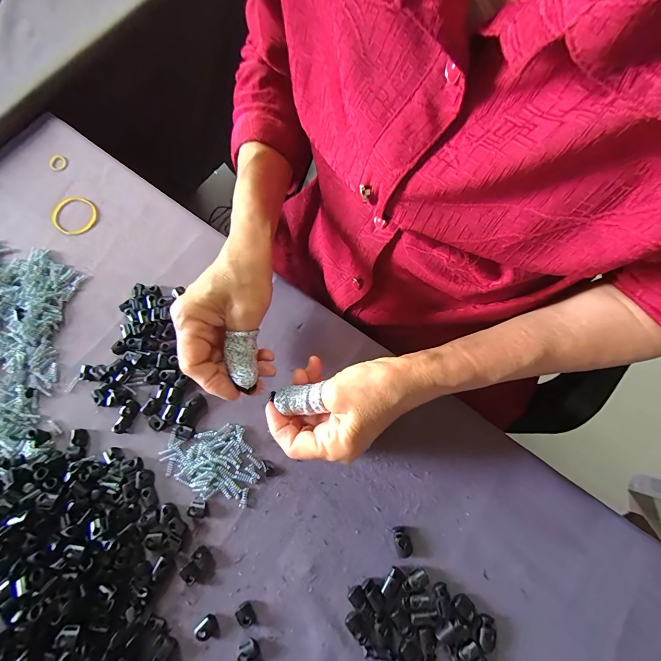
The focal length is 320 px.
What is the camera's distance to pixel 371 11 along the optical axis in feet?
0.531

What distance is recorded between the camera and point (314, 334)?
0.304 meters

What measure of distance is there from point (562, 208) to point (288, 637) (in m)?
0.344

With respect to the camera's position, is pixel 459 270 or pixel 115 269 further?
pixel 115 269

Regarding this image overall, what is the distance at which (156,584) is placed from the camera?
0.826 feet

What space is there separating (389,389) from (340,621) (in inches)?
7.34

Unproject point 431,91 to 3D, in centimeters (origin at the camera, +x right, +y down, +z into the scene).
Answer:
(5.3, -12.5, 16.6)

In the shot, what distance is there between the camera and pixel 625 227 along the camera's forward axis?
160 mm

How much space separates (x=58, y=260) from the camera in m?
0.337

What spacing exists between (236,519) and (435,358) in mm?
209

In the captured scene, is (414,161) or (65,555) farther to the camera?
(65,555)

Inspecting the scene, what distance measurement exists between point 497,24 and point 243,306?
0.630ft

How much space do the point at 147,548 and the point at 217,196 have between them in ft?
2.933

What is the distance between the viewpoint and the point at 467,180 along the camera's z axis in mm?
165

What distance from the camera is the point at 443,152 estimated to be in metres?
0.174

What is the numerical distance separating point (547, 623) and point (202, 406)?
323 millimetres

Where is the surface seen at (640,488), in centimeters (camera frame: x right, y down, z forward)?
(71.3, 36.4, 73.1)

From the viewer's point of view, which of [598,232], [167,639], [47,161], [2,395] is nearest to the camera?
[598,232]

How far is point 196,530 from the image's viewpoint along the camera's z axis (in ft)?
0.864

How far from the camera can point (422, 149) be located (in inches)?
6.88

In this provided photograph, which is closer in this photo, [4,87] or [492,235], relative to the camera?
[492,235]

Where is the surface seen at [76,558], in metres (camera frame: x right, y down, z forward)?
(-0.193, 0.172, 0.241)

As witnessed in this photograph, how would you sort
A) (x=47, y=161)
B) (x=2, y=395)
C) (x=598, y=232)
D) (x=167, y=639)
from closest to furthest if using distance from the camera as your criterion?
(x=598, y=232)
(x=167, y=639)
(x=2, y=395)
(x=47, y=161)
